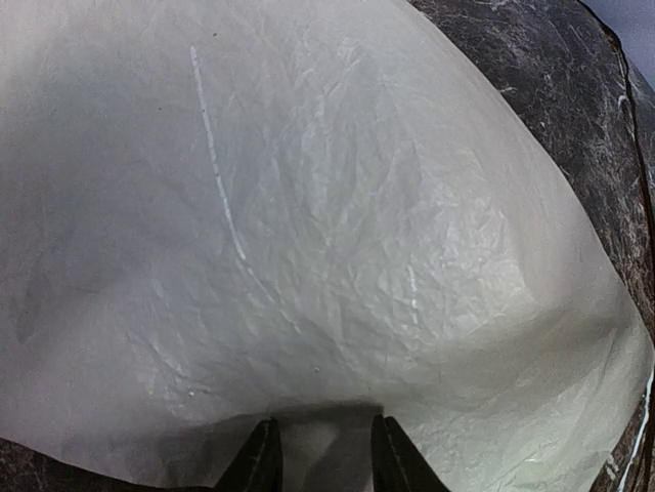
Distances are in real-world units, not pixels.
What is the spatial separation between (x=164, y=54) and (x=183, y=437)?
0.140m

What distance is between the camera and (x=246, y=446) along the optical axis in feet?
0.246

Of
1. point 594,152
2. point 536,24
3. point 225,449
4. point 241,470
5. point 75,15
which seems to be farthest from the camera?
point 536,24

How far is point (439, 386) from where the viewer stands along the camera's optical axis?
99 millimetres

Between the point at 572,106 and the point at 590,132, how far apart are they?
0.023 metres

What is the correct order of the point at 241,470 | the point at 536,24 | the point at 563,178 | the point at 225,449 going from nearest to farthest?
the point at 241,470 < the point at 225,449 < the point at 563,178 < the point at 536,24

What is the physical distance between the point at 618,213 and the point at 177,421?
262 millimetres

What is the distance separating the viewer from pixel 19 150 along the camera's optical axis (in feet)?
0.315

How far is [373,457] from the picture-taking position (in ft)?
0.286

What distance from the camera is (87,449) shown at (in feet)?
0.257

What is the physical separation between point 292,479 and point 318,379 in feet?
0.104

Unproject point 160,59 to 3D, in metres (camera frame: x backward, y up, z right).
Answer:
(-0.119, 0.076, -0.064)

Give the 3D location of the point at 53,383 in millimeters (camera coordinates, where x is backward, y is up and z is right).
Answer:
(-81, -42, -81)

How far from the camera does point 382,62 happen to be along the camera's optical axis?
0.468ft

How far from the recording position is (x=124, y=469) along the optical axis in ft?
0.263

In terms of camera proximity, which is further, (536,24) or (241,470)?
(536,24)

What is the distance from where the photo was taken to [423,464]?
6.5 centimetres

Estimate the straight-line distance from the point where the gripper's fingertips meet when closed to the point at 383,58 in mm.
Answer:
152

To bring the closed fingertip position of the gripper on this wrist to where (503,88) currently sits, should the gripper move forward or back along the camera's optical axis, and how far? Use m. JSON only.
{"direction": "forward", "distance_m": 0.077}

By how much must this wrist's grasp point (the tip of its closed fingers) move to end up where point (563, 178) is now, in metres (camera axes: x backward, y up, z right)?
(-0.069, 0.092, 0.135)

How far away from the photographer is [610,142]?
7.63 inches

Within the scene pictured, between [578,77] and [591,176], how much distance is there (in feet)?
0.364

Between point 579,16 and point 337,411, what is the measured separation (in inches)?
18.74

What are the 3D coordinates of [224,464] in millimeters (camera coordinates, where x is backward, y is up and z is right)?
(-86, -63, -27)

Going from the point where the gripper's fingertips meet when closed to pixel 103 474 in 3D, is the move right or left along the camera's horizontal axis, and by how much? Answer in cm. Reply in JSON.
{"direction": "left", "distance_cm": 6.8}

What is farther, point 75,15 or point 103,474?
point 75,15

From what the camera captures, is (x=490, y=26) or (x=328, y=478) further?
(x=490, y=26)
